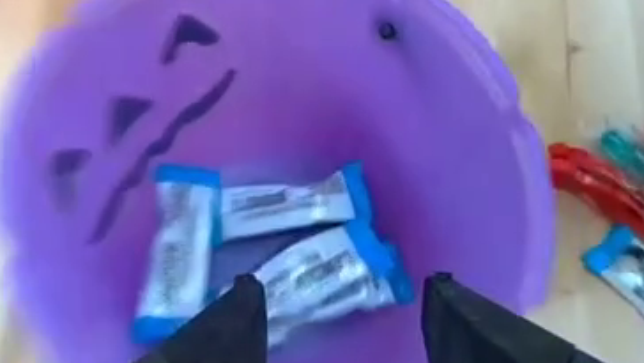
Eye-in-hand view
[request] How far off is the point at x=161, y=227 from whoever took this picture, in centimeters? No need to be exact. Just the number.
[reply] 28
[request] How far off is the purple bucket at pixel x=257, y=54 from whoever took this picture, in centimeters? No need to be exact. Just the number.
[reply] 26
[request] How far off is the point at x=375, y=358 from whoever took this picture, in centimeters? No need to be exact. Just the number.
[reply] 26
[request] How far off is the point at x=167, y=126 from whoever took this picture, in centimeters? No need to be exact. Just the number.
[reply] 27
